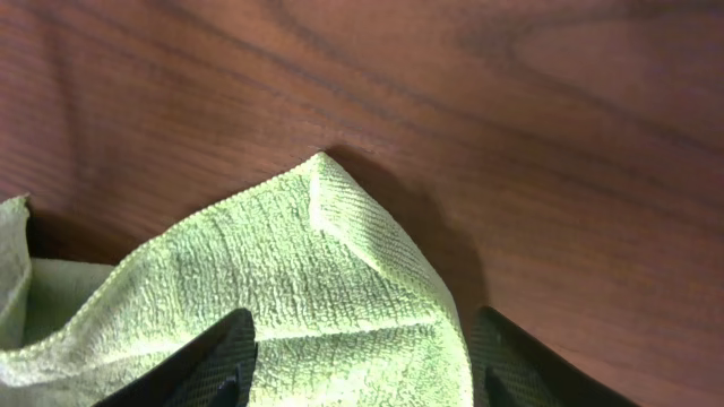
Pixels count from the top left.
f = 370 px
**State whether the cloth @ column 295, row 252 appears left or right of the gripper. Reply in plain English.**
To line up with the cloth @ column 295, row 252, the gripper must shift left.

